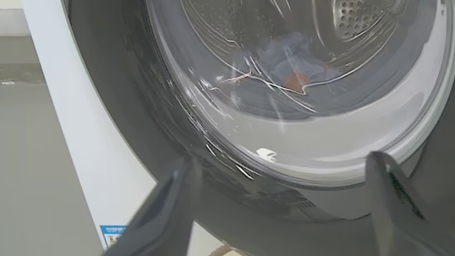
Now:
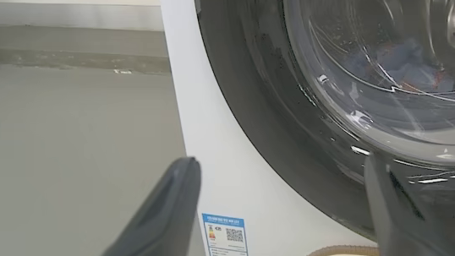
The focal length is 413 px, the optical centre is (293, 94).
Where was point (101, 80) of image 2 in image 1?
out of view
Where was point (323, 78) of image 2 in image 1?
[210, 74]
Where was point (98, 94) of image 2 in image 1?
out of view
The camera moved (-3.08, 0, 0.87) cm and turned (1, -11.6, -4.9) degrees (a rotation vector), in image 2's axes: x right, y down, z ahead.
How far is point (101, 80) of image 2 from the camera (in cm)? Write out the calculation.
Same point in image 1: out of view, so can't triangulate
Estimated depth ≈ 132.6 cm
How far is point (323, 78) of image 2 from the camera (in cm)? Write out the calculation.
Same point in image 1: (210, 74)
Lens distortion: small
Corrected for the turn = (210, 74) rotated by (-1, 11.6, 4.9) degrees = (296, 78)
Shift in x = 296 - 323 = -27 px
Pixels from centre = 296 - 293 = 3 px
Depth = (focal length × move right - pixels from centre × move ahead) / shift = (413 × (-3.08) - 3 × 0.87) / (-27) = (-1272.04 - 2.61) / (-27) = -1274.65 / (-27) = 47.2 cm
